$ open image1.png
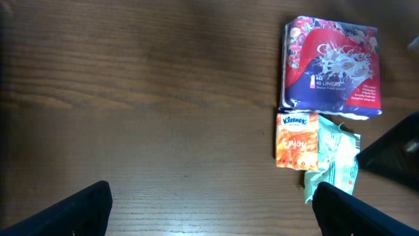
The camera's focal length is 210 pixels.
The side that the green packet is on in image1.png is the right.
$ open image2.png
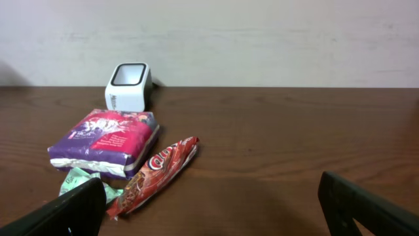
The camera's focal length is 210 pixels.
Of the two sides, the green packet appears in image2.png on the left.
